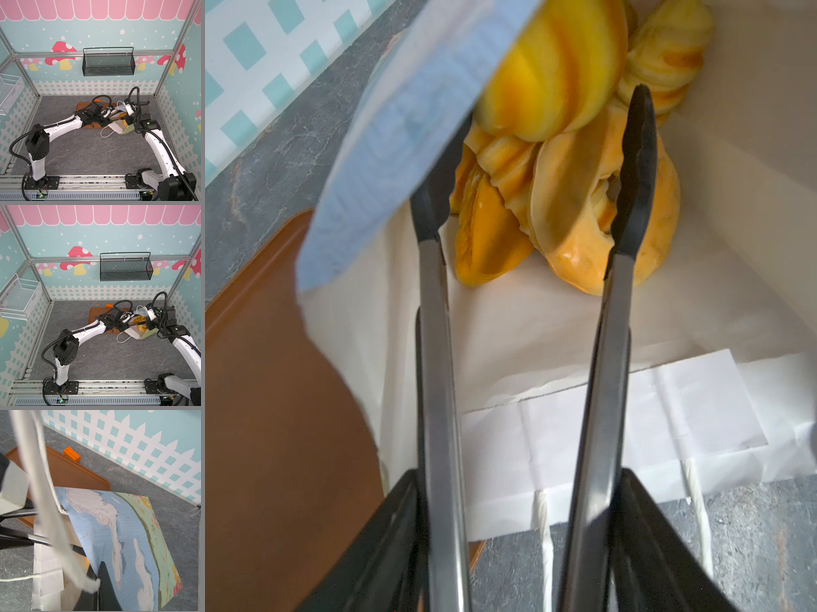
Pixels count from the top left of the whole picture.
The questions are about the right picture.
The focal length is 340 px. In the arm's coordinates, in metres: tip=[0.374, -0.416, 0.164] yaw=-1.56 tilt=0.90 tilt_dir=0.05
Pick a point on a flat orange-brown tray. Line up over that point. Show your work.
Flat orange-brown tray: at (206, 450)
Spot straight below the gripper: (525, 476)
Error right in the image ≈ -0.224 m
Error up in the image ≈ 0.018 m
Image right, in the arm's axes = (cos(yaw), sin(yaw)) = (cos(-1.56), sin(-1.56)) = (0.011, -1.000)
Image up, in the arm's axes = (-sin(yaw), cos(yaw)) = (1.000, 0.011)
Move = error right · image right + error up · image up = -0.224 · (0.011, -1.000) + 0.018 · (1.000, 0.011) = (0.016, 0.224) m
New position = tip + move = (0.374, -0.416) + (0.016, 0.224) = (0.390, -0.192) m
Distance to move = √(0.016² + 0.224²) = 0.225 m
Already lined up (within 0.02 m)? 0.225 ≥ 0.02, so no
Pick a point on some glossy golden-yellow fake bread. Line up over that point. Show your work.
Glossy golden-yellow fake bread: at (555, 69)
Spot straight below the gripper: (525, 476)
Error right in the image ≈ 0.017 m
Error up in the image ≈ 0.134 m
Image right, in the arm's axes = (cos(yaw), sin(yaw)) = (cos(-1.56), sin(-1.56)) = (0.011, -1.000)
Image up, in the arm's axes = (-sin(yaw), cos(yaw)) = (1.000, 0.011)
Move = error right · image right + error up · image up = 0.017 · (0.011, -1.000) + 0.134 · (1.000, 0.011) = (0.134, -0.016) m
New position = tip + move = (0.374, -0.416) + (0.134, -0.016) = (0.508, -0.432) m
Distance to move = √(0.134² + (-0.016)²) = 0.135 m
Already lined up (within 0.02 m)? 0.135 ≥ 0.02, so no
